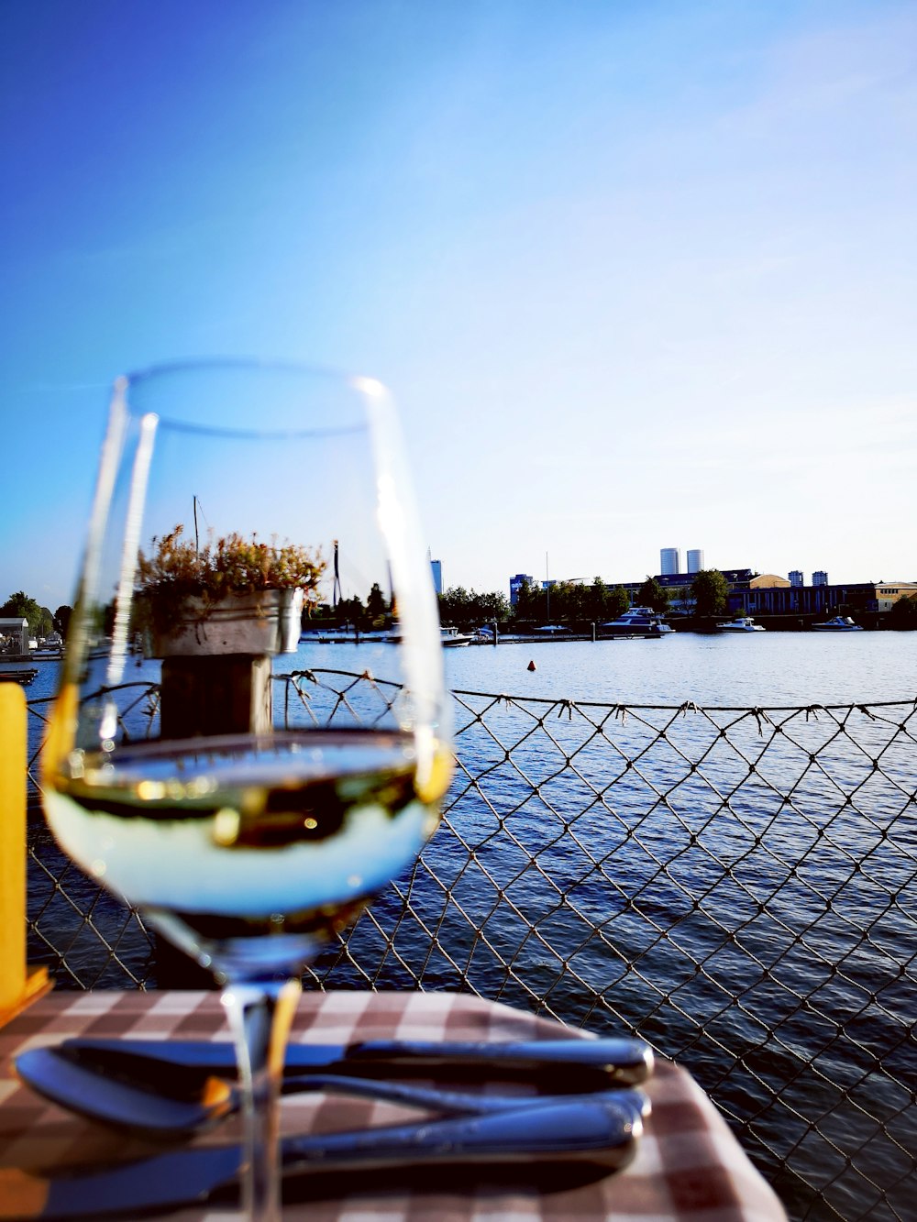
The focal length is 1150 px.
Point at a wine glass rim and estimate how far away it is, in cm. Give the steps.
Pixel: (249, 366)
Endpoints: (113, 385), (389, 395)
Span in the image = √((389 - 113)² + (395 - 385)²) = 276 px
True span ≈ 7.1 cm
Distance = focal length × true span / span in the image = 1150 × 7.1 / 276 = 29.6 cm
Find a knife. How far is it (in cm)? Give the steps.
Pixel: (377, 1059)
Endpoints: (59, 1049), (651, 1063)
Span in the image = √((651 - 59)² + (1063 - 1049)²) = 592 px
True span ≈ 18.5 cm
Distance = focal length × true span / span in the image = 1150 × 18.5 / 592 = 35.9 cm
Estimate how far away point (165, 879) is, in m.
0.259
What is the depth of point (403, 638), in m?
0.296
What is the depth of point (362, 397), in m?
0.299
